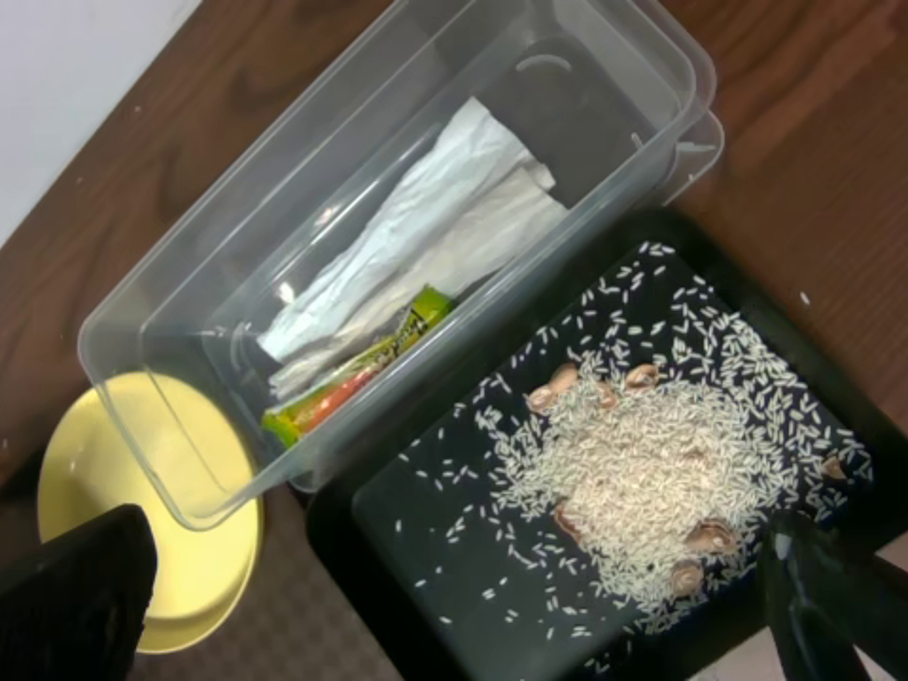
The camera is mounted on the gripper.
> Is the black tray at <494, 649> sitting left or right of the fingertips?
Right.
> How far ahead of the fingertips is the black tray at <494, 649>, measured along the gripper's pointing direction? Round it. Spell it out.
Seventeen centimetres.
